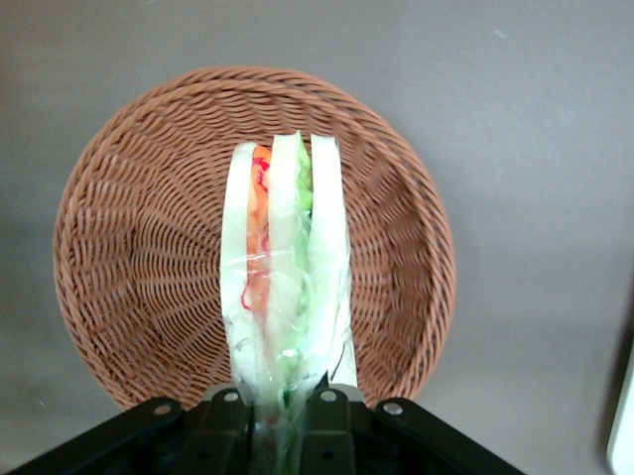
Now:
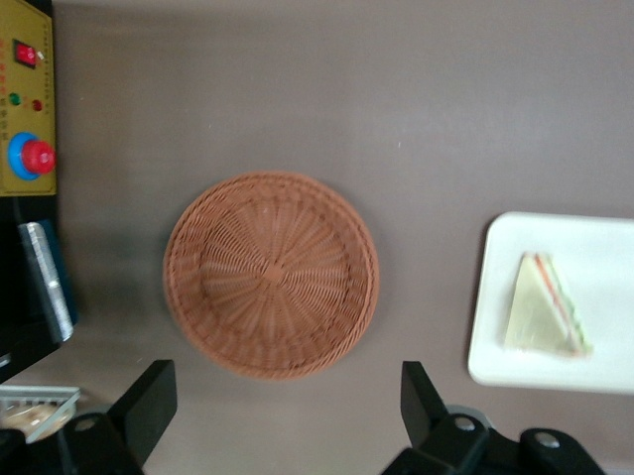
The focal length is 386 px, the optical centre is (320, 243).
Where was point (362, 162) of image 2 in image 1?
[426, 67]
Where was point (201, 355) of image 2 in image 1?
hidden
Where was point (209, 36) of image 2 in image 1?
out of view
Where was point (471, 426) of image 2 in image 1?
on the gripper
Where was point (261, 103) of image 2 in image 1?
out of view
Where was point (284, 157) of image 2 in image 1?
[280, 58]
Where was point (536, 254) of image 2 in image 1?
out of view
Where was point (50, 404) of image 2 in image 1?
out of view
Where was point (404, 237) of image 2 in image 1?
[498, 214]
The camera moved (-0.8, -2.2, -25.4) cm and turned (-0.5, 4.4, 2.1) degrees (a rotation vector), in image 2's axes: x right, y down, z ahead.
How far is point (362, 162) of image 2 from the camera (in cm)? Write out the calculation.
In image 1: (426, 67)
Lens distortion: small
Without the rotation = (426, 67) rotated by (0.5, -4.4, -2.1) degrees = (389, 63)
Disparity in y = 63 - 162 = -99 px
Pixels from centre = 63 - 243 = -180 px
Depth = (focal length · move down - pixels from centre · move ahead) / disparity = (386 · (-2.2) - (-180) · (-25.4)) / (-99) = (-849.2 - 4572) / (-99) = -5421.2 / (-99) = 54.8 cm
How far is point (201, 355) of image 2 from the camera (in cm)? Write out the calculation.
In image 1: hidden, so can't triangulate
Estimated depth ≈ 60.5 cm
